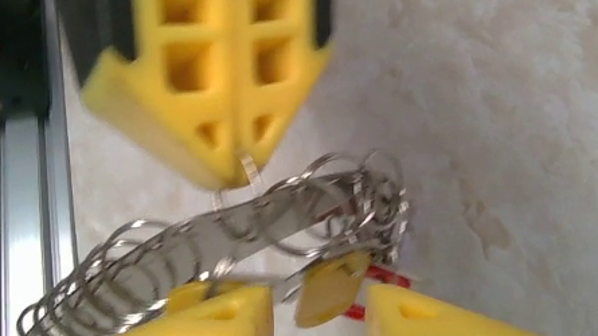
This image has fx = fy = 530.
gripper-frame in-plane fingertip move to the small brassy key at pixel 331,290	right 3 millimeters; down 35 millimeters
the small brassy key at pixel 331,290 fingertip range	53 millimeters
